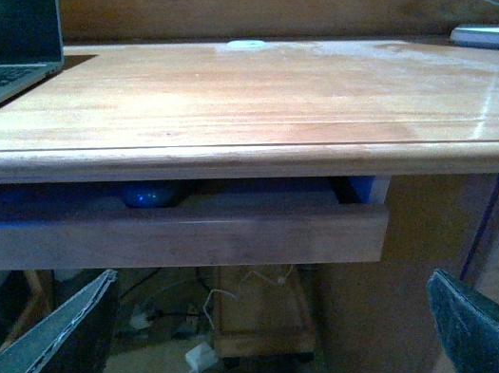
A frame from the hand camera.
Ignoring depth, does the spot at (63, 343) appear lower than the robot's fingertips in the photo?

Yes

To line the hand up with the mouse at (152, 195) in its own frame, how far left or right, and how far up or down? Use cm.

Left by 7.8 centimeters, down by 7.7 centimeters

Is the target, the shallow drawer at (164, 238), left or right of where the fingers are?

Left

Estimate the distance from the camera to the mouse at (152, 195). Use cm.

30.1 centimeters

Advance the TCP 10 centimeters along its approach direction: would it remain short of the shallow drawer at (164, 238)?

Yes

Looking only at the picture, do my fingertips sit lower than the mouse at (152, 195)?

Yes

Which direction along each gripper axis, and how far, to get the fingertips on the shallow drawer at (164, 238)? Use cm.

Left by 7.0 centimeters, down by 11.2 centimeters, forward by 17.5 centimeters

